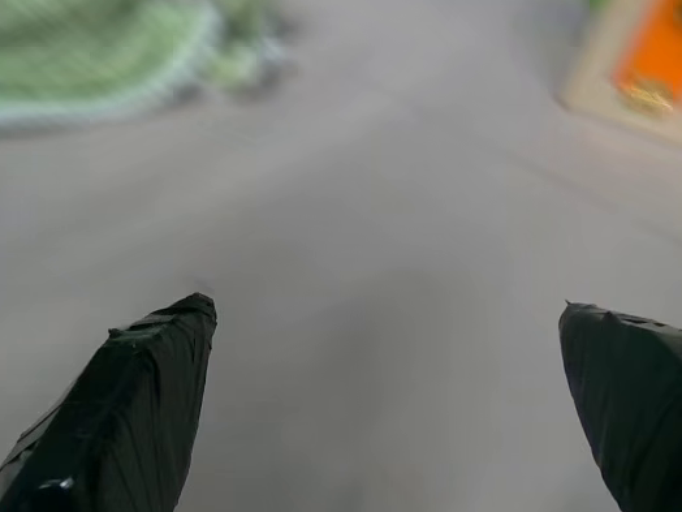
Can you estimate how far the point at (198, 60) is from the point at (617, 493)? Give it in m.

Best guess: 0.313m.

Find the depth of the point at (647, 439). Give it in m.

The depth is 0.073m.

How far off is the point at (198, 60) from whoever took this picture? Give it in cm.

Approximately 31.7cm.

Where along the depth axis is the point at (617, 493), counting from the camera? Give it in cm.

I'd say 8.0cm.

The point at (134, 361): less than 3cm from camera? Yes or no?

No.

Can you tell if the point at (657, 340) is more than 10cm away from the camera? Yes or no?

No.

